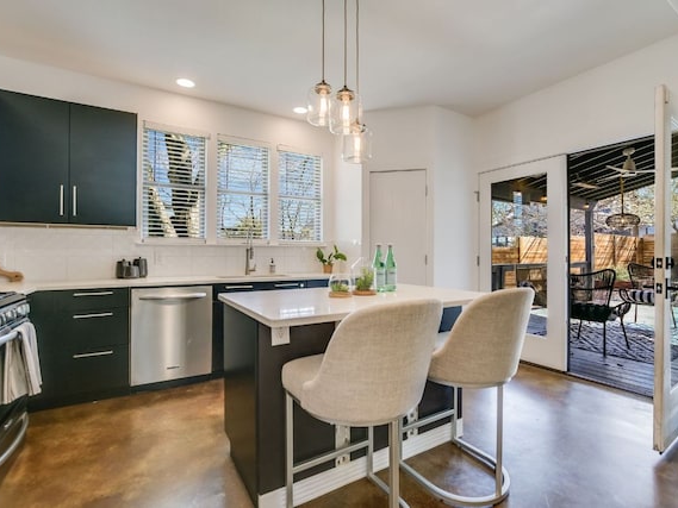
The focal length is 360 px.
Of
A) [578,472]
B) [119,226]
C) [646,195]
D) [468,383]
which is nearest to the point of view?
[468,383]

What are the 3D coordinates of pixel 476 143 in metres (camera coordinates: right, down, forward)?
(1.69, -1.37, 4.35)

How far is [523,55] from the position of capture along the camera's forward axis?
3000 mm

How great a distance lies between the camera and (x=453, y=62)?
3.15 metres

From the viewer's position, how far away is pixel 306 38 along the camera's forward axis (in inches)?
111

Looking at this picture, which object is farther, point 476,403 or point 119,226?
point 119,226

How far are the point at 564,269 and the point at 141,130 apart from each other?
4.43 meters

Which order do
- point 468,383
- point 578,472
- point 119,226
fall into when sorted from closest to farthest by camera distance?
point 468,383
point 578,472
point 119,226

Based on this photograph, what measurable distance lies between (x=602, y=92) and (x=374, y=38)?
6.97 ft

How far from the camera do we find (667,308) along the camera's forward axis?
2.03m

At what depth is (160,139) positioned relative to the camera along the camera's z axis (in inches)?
148

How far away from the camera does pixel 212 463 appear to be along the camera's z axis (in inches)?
80.9

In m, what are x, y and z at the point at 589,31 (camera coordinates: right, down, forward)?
(1.89, -1.68, 2.63)

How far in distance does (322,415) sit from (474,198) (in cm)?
369

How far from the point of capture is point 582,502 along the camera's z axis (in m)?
1.67

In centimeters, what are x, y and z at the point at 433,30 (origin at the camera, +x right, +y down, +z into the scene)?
(71, -169, 268)

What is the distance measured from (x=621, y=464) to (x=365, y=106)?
3.80 m

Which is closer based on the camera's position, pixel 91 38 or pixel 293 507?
pixel 293 507

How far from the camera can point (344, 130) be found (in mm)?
2191

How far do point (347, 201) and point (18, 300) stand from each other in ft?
10.6

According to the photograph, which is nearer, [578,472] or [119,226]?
[578,472]

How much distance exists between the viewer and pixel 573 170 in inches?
184

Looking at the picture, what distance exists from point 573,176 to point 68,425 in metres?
6.19
